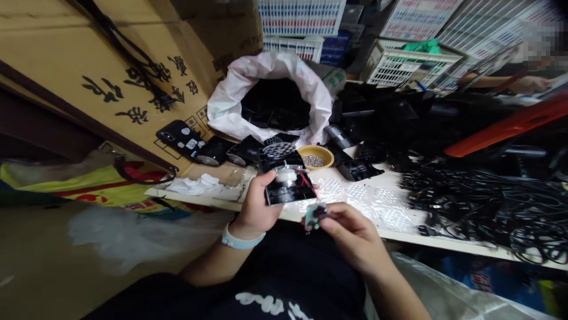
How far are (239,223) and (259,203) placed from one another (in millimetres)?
50

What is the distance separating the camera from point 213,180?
35.0 centimetres

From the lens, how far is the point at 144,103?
0.817 feet

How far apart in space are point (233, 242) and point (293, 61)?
17.80 inches

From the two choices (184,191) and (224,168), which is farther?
(224,168)

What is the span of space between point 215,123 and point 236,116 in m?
0.066

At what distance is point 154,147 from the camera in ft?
0.947

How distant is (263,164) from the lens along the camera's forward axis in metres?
0.204

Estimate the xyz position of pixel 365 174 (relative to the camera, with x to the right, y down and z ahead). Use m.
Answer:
(0.238, 0.063, 0.404)

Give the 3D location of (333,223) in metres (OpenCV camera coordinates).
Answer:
(0.062, 0.108, 0.174)

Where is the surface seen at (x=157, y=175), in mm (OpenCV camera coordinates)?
(-416, 76, 463)

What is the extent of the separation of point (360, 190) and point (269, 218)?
290 millimetres

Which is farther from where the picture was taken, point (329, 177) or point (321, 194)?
point (329, 177)

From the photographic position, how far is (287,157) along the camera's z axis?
24.3 centimetres

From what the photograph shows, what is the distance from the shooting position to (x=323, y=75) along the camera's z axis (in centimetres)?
50.5

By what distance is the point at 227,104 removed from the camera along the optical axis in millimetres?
392

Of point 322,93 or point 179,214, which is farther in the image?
point 179,214

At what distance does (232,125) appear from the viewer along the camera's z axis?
40.7 cm

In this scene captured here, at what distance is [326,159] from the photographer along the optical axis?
1.355 ft

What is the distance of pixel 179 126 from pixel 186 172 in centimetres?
15.6

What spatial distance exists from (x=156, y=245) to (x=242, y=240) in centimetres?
93.4
